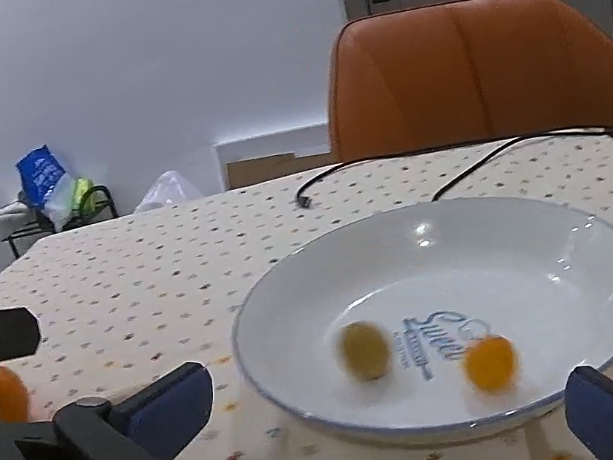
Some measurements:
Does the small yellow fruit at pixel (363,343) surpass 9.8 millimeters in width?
Yes.

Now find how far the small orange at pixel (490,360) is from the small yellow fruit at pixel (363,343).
64 millimeters.

